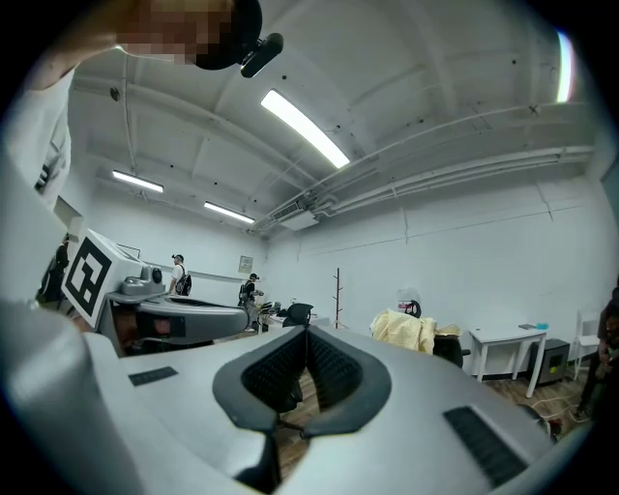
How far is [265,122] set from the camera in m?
1.720

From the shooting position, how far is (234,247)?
13.837 ft

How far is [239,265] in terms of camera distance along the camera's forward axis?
14.036ft

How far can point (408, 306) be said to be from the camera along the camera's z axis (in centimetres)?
121.1

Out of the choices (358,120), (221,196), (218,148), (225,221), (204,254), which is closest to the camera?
(358,120)

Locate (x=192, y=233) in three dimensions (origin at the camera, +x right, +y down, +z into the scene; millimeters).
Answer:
(-3184, -521, 3324)

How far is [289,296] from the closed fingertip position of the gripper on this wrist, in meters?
3.695

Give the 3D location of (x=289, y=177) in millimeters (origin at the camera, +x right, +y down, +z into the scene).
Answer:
(-381, -1425, 2557)

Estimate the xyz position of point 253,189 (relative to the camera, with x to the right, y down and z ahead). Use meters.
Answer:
(-1.300, -1.480, 3.099)

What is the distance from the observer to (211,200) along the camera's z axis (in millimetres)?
3094

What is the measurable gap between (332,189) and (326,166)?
461 mm

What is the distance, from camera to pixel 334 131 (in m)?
1.861

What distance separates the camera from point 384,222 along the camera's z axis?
237.8 cm

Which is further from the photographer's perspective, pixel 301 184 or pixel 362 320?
pixel 301 184

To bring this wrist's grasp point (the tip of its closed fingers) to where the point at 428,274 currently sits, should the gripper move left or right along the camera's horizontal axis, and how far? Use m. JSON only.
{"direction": "right", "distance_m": 1.687}

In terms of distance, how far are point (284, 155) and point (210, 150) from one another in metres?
1.388

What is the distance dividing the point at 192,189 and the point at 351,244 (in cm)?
354.3

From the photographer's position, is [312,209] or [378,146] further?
[312,209]

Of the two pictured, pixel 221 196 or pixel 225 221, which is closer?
pixel 221 196

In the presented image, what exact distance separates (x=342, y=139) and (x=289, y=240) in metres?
2.930

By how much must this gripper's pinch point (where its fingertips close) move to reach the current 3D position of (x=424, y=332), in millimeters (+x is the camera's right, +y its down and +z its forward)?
(273, 132, 154)

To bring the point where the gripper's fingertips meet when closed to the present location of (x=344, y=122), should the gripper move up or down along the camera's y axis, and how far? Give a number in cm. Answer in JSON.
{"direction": "up", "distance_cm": 195.7}

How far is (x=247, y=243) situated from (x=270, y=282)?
1.513m

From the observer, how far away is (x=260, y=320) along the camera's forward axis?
8.770 feet

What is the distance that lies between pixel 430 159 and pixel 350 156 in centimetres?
142.9

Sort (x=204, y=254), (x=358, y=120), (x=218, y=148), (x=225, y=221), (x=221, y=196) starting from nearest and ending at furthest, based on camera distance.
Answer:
1. (x=358, y=120)
2. (x=218, y=148)
3. (x=221, y=196)
4. (x=204, y=254)
5. (x=225, y=221)

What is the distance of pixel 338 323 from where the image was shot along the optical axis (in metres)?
2.430
